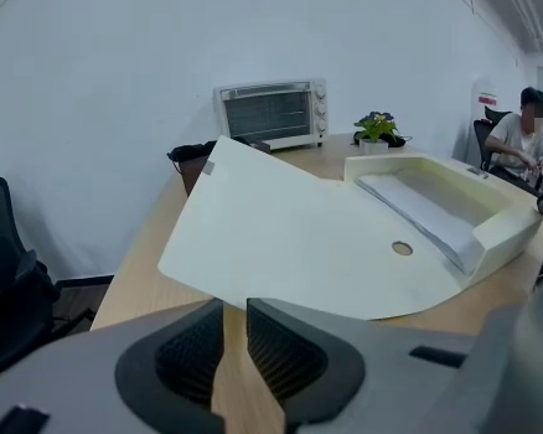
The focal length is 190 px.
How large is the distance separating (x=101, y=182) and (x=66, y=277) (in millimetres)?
1004

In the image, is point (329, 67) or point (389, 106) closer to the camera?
point (329, 67)

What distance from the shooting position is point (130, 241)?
947mm

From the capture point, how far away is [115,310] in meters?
0.157

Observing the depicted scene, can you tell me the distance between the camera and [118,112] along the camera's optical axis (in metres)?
0.602

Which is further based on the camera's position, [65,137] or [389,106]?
[389,106]

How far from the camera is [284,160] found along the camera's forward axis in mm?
618

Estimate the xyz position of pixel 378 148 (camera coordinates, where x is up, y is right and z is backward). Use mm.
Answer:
(183, 300, -478)

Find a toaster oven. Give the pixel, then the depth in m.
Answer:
(269,114), 0.634 m

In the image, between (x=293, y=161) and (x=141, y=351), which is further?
(x=293, y=161)

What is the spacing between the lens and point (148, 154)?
75.0 centimetres

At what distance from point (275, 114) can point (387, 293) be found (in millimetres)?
653

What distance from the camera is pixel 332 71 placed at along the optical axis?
0.830 metres

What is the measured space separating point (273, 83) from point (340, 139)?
0.455 meters

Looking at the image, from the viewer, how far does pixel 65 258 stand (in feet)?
2.729

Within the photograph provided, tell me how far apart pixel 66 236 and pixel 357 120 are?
1.978 meters

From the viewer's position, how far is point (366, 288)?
0.187m

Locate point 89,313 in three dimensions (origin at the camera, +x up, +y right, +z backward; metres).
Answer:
(-0.714, -1.226, -0.851)
